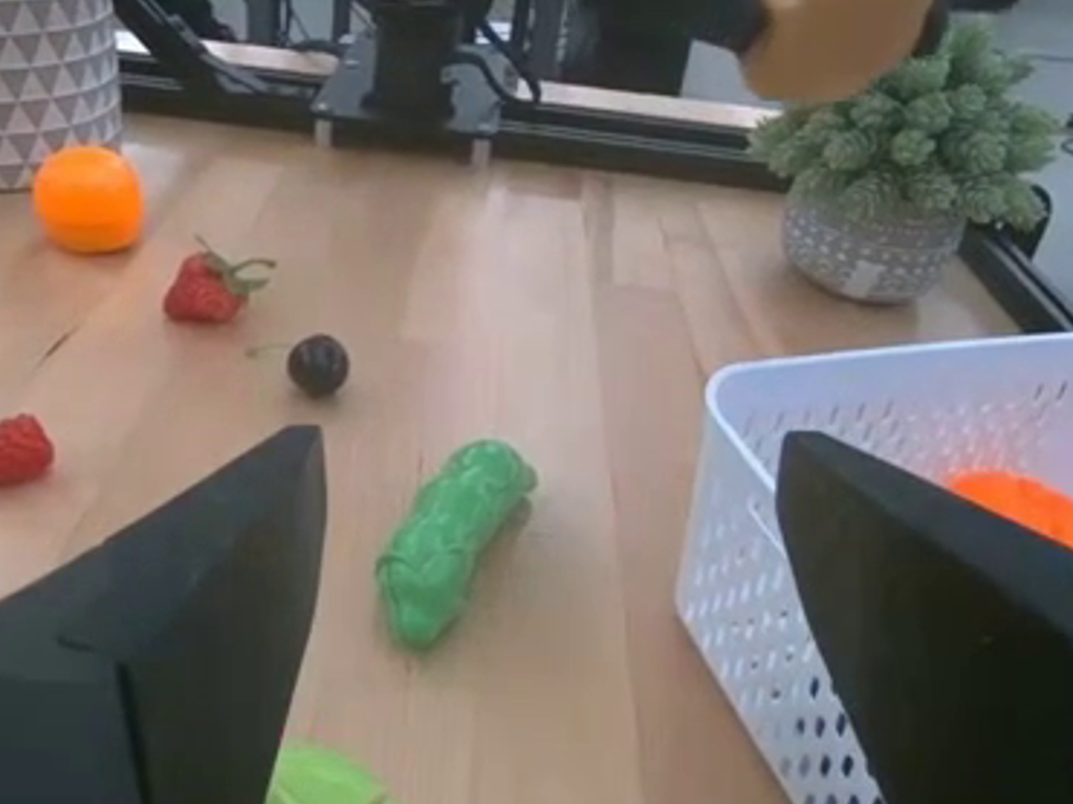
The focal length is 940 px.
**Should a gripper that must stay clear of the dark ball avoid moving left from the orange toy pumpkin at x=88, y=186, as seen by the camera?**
no

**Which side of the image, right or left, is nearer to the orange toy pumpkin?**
left

